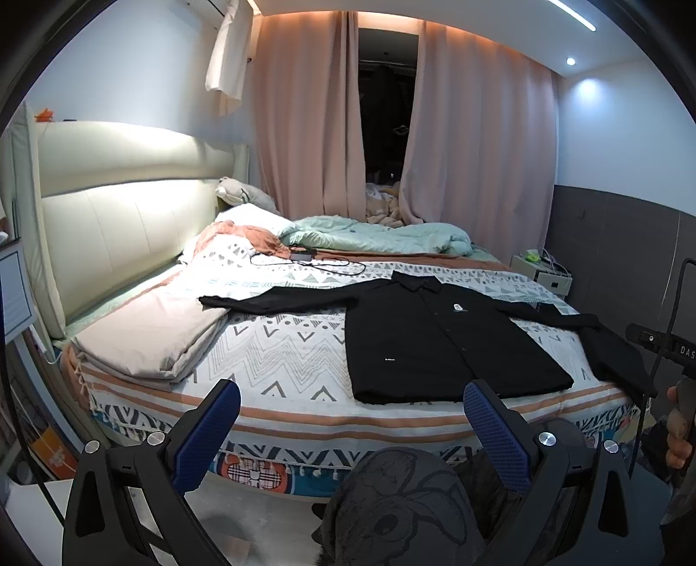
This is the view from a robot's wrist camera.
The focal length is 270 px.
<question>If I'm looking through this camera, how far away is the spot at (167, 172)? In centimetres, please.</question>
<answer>approx. 97.7 cm</answer>
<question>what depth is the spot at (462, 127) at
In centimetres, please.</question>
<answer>approx. 160.6 cm</answer>
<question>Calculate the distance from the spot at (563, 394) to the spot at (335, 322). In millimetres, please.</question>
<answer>approx. 587 mm</answer>
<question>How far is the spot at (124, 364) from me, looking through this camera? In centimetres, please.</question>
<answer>approx. 35.1 cm</answer>
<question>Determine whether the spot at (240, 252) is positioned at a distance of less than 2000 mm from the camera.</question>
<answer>yes</answer>
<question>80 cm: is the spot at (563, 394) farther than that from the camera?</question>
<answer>no</answer>
